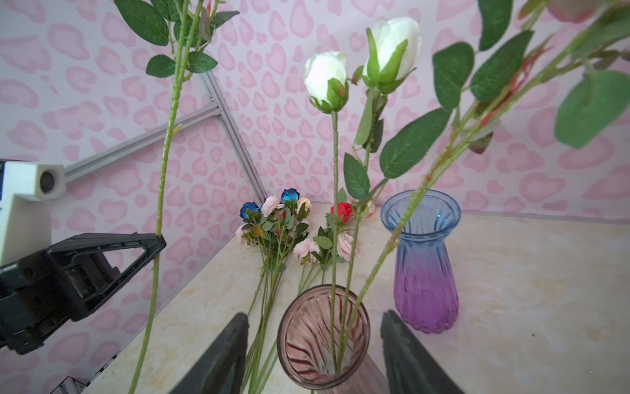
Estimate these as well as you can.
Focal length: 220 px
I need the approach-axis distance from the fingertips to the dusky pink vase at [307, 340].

Approx. 95 millimetres.

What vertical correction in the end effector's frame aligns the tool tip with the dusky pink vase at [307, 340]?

Down 162 millimetres.

